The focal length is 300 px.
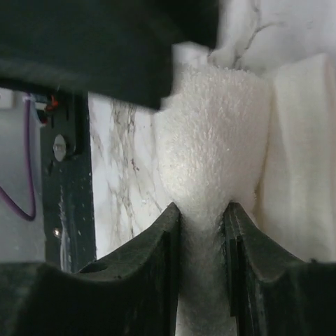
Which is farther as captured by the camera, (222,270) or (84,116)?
(84,116)

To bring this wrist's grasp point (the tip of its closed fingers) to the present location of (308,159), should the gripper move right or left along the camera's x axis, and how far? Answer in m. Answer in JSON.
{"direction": "right", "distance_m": 0.046}

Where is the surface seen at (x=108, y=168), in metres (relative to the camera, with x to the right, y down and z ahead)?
(-0.054, 0.000, 0.301)

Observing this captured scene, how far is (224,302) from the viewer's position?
12.2 centimetres

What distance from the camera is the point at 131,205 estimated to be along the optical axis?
27.2cm

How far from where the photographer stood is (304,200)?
0.133 meters

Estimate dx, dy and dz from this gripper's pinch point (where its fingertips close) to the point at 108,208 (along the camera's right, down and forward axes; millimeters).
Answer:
(-73, 20, 153)

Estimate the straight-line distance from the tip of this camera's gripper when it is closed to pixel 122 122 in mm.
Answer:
159

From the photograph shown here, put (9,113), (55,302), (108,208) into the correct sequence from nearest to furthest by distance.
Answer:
1. (55,302)
2. (108,208)
3. (9,113)

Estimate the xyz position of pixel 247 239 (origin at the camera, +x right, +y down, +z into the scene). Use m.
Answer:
(0.025, 0.022, 0.092)

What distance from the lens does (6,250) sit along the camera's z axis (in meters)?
0.538

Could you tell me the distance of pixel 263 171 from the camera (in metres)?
0.150

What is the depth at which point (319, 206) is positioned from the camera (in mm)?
128

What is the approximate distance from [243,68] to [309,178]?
8.4 cm

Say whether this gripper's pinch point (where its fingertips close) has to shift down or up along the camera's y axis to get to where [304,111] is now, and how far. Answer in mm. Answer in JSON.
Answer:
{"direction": "up", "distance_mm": 45}

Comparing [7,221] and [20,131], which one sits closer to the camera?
[20,131]

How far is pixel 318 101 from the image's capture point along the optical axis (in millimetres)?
126

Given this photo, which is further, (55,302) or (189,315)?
(189,315)

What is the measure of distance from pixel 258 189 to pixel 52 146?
0.957 feet

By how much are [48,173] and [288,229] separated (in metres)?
0.329

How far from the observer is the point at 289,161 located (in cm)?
13.8

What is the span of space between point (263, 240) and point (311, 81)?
80 millimetres

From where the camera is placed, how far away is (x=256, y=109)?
0.458ft

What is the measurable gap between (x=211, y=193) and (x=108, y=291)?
0.087 meters

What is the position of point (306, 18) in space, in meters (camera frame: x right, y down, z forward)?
(0.072, -0.079, 0.149)

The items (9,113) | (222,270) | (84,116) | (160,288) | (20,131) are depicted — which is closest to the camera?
(160,288)

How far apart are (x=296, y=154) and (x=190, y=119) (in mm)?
52
